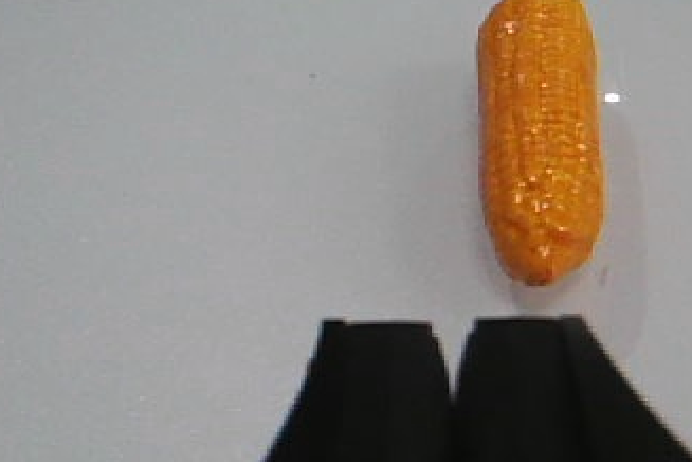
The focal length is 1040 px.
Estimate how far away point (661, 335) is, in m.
0.306
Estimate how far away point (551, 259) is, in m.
0.302
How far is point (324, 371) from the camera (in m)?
0.102
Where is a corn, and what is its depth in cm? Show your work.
Position in the image: (536, 45)
Edges: (482, 139), (598, 137)
Apparent span = √((598 − 482)² + (139 − 137)²) = 116 px
Real span ≈ 3.7 cm
Depth = focal length × real span ÷ apparent span = 1040 × 3.7 ÷ 116 = 33.2 cm
